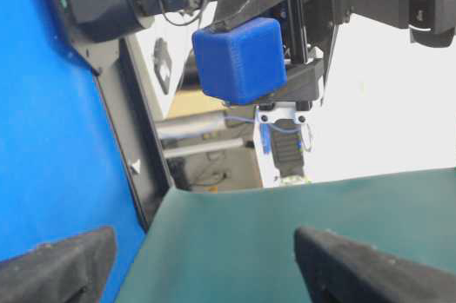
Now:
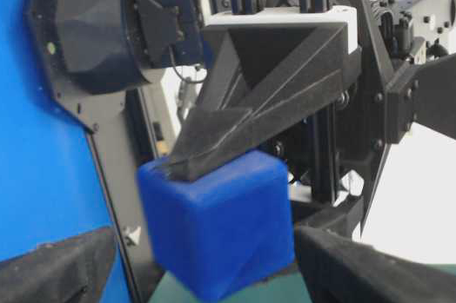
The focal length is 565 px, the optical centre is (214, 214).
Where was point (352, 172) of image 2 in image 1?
[315, 47]
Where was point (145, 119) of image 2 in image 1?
[134, 68]
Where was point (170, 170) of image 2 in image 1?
[214, 27]
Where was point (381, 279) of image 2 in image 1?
on the gripper
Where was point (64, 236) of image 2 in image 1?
[86, 159]
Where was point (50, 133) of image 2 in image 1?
[67, 74]
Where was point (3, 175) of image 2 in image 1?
[40, 105]
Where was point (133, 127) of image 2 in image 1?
[126, 75]
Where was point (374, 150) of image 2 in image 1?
[327, 31]
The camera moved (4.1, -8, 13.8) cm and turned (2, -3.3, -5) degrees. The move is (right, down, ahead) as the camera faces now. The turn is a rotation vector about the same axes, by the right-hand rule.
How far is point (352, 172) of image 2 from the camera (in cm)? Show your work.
Same point in image 1: (315, 47)
Lens distortion: small
Corrected for the turn = (315, 47) rotated by (-2, 3.3, 5) degrees = (361, 77)
Parallax in y = 77 - 172 = -95 px
Pixels from centre = 77 - 214 = -137 px
Depth = (focal length · move down - pixels from centre · move ahead) / parallax = (565 · (-8) - (-137) · 13.8) / (-95) = (-4520 - (-1890.6)) / (-95) = -2629.4 / (-95) = 27.7 cm
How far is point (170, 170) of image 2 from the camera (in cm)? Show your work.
Same point in image 1: (214, 27)
Lens distortion: small
Corrected for the turn = (214, 27) rotated by (-2, 3.3, 5) degrees = (262, 50)
Parallax in y = 50 - 170 = -120 px
Pixels from centre = 50 - 214 = -164 px
Depth = (focal length · move down - pixels from centre · move ahead) / parallax = (565 · (-8) - (-164) · 13.8) / (-120) = (-4520 - (-2263.2)) / (-120) = -2256.8 / (-120) = 18.8 cm
